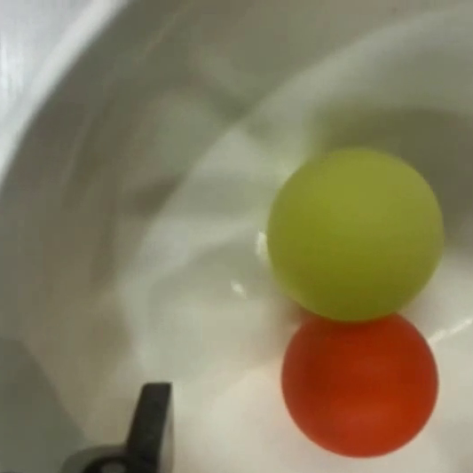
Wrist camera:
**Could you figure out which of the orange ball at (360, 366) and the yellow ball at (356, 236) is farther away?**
orange ball

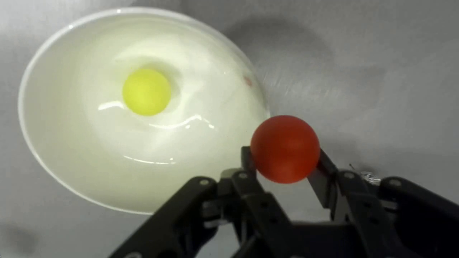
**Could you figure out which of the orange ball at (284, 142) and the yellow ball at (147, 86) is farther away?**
yellow ball

